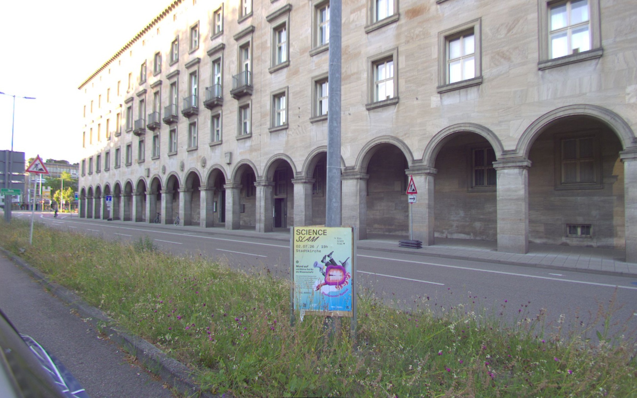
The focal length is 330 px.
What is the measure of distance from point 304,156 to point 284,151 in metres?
1.74

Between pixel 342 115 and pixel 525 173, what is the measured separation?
36.9 feet

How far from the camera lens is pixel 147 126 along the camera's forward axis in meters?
33.2

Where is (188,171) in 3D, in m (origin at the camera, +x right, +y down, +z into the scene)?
(-10.68, -2.18, 28.35)

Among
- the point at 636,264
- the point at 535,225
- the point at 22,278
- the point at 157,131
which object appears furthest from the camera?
the point at 157,131

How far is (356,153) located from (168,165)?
69.7 feet

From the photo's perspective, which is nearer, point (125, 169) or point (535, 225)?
point (535, 225)

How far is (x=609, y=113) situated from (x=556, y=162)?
13.1 feet

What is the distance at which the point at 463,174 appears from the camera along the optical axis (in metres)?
16.7

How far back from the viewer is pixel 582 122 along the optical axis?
13.6 metres

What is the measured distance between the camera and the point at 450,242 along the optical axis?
51.3 feet

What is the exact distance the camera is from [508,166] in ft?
40.3

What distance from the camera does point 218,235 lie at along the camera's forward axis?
869 inches

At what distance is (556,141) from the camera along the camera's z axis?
1413cm

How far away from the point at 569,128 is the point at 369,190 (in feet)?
32.9

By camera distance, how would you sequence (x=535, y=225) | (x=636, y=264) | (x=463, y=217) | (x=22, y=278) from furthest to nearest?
(x=463, y=217) > (x=535, y=225) > (x=636, y=264) > (x=22, y=278)

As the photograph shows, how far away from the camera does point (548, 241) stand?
563 inches

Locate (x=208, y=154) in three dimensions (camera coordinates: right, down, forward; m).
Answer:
(-8.42, -3.36, 26.47)

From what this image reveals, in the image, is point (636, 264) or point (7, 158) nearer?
point (636, 264)

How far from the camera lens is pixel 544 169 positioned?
47.4 ft

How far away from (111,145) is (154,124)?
14.1 metres

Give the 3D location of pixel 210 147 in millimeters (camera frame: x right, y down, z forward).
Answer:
(-8137, -3880, 26142)

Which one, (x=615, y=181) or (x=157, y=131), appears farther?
(x=157, y=131)
